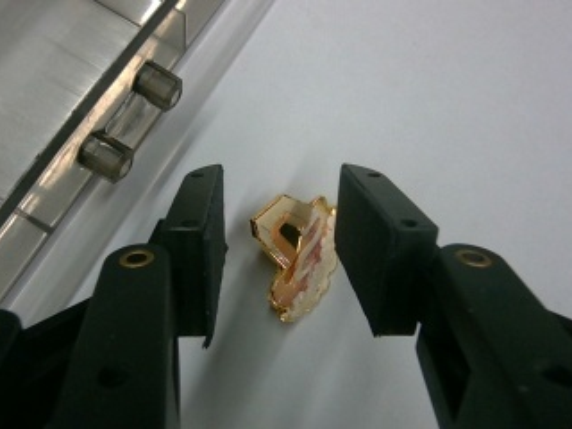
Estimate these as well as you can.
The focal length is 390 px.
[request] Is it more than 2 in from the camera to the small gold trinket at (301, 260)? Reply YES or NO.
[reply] YES
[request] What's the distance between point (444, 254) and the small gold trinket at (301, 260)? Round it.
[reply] Going straight from point (444, 254) to the small gold trinket at (301, 260) covers 2 in.
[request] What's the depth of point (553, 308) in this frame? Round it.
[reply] The photo places point (553, 308) at a depth of 5 in.
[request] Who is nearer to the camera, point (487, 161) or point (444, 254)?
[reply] Between point (487, 161) and point (444, 254), the one more in the foreground is point (444, 254).
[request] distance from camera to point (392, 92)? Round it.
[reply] Looking through the camera, point (392, 92) is about 6 in away.
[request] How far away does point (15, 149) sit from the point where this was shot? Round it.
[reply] From where the picture was taken, point (15, 149) is about 4 in away.
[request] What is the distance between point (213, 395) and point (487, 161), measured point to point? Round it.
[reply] From point (213, 395) to point (487, 161) it is 5 in.
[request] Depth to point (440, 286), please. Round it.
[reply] Along the camera's viewing axis, point (440, 286) is 3 in out.
